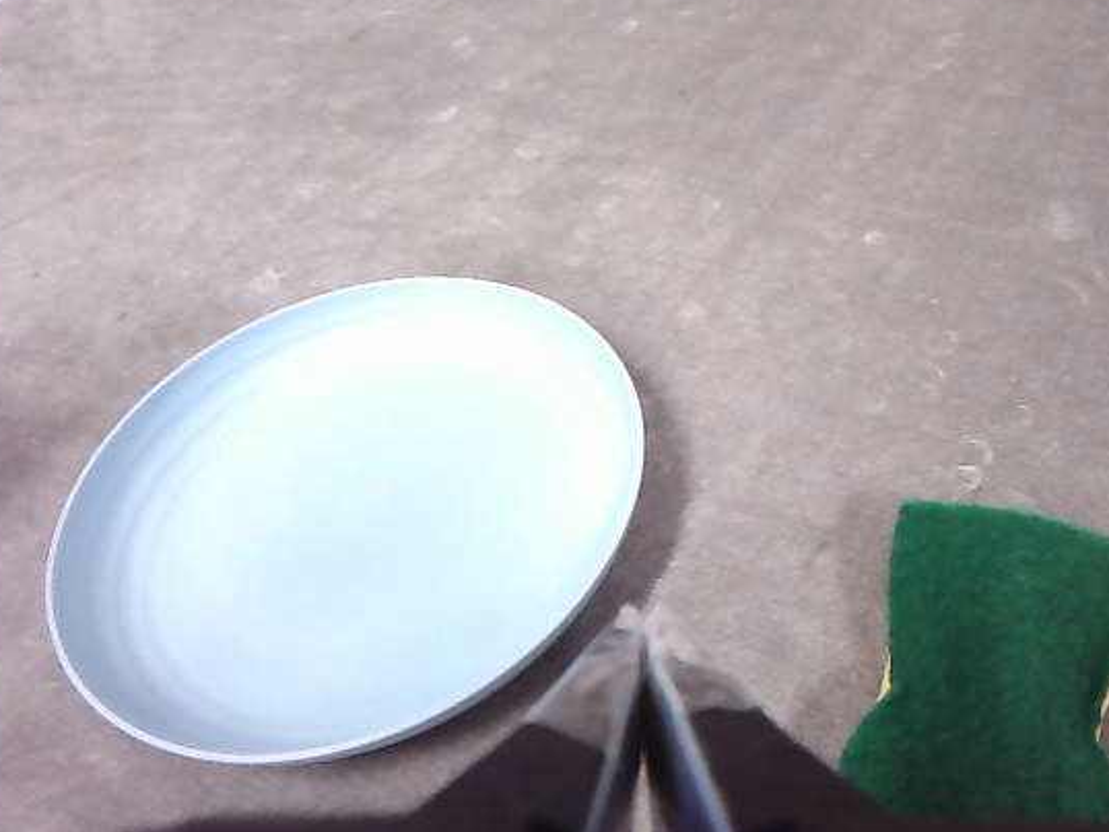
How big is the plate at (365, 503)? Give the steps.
Actual size ≈ 19.4 cm
Opposite edges: (62, 663), (630, 380)
Size in the image = √((630 − 62)² + (663 − 380)²) = 635 px
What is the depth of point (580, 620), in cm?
29.4
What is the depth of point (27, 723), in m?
0.295
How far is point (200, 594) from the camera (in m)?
0.310
